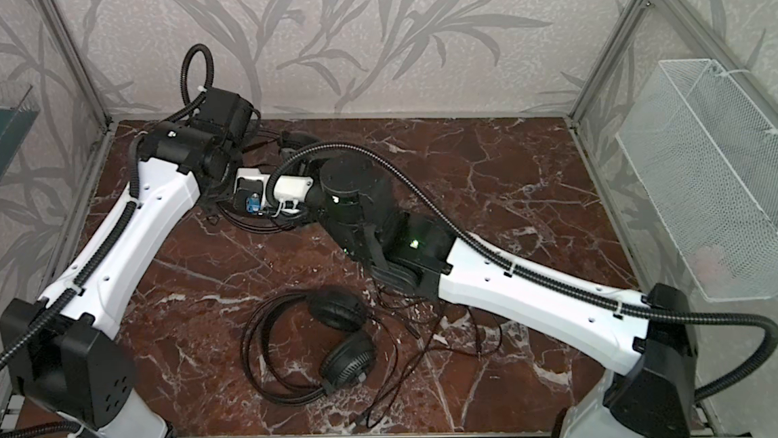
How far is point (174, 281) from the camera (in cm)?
96.2
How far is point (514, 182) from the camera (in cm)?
110.8
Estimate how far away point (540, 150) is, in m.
1.18
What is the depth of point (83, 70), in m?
1.13
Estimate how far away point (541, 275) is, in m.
0.47
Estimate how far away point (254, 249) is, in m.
1.00
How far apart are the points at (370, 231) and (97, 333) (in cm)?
26.7
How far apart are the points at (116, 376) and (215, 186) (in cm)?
24.0
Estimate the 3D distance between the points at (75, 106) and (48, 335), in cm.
80.2
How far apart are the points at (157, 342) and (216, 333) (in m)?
0.10
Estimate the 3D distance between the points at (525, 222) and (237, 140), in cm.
69.1
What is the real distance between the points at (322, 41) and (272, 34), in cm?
11.1
